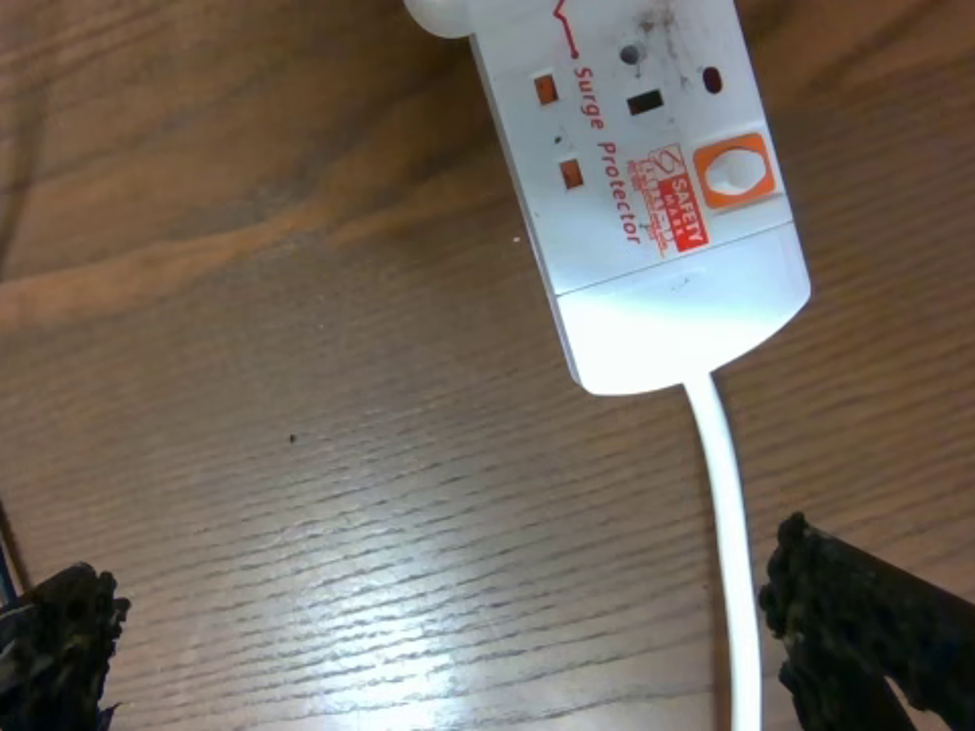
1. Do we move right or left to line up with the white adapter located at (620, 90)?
right
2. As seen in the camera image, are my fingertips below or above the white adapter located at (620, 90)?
below
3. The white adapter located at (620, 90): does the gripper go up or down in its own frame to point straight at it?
up
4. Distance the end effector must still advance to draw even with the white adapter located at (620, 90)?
about 10.7 cm
